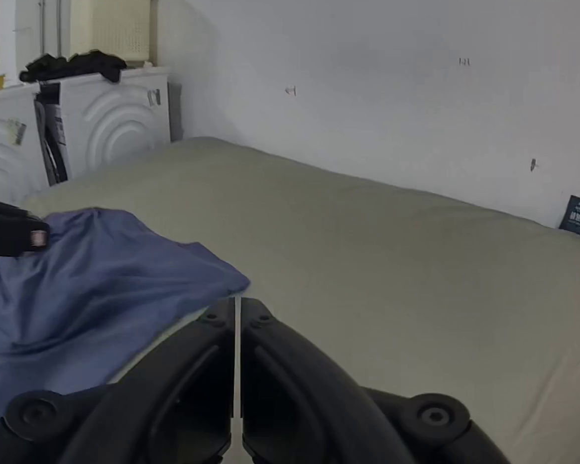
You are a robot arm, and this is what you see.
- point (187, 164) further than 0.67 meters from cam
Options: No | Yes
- Yes
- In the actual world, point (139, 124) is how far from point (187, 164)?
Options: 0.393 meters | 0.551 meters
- 0.393 meters
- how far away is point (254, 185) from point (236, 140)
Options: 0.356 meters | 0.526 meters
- 0.526 meters
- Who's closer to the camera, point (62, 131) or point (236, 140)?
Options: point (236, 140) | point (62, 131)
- point (62, 131)
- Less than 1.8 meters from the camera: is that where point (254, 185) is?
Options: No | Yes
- Yes
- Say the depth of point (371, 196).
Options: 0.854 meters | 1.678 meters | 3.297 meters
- 0.854 meters
